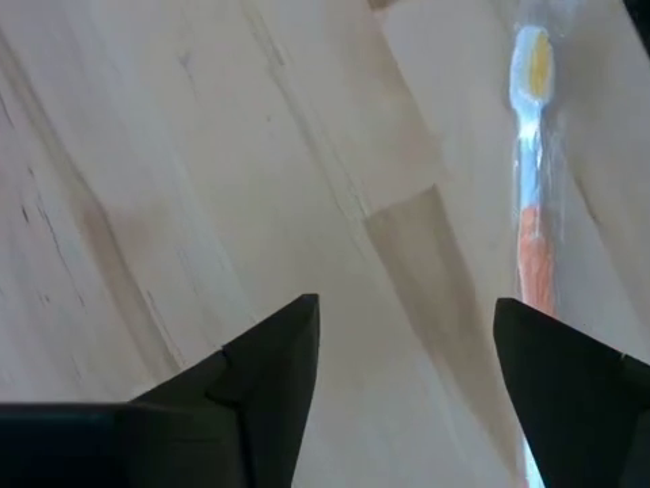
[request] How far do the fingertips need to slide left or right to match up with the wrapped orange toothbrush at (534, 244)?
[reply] right: 5.3 centimetres
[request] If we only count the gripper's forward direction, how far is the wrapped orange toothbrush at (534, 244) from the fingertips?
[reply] 6.4 centimetres
